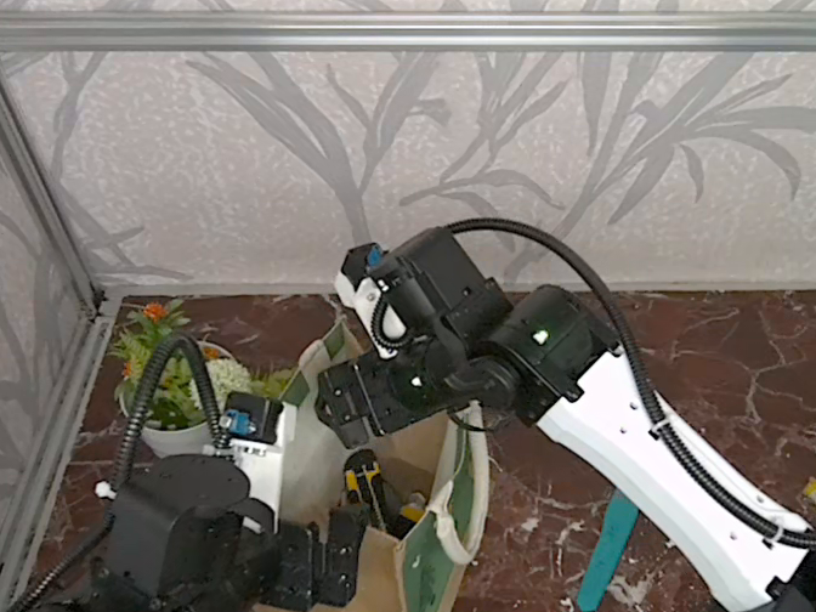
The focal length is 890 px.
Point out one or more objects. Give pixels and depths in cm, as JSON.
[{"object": "yellow black utility knife", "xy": [363, 472], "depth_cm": 99.0}]
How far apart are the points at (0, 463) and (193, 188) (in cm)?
40.7
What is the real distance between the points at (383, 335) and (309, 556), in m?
0.19
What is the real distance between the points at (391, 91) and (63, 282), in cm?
53.0
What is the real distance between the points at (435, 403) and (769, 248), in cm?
73.9
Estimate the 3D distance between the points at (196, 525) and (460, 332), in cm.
21.4
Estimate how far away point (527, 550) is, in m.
0.98
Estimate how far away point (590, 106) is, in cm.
106.6
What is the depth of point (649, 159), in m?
1.12
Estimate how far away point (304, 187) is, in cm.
114.6
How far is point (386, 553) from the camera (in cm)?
71.3
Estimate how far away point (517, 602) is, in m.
0.94
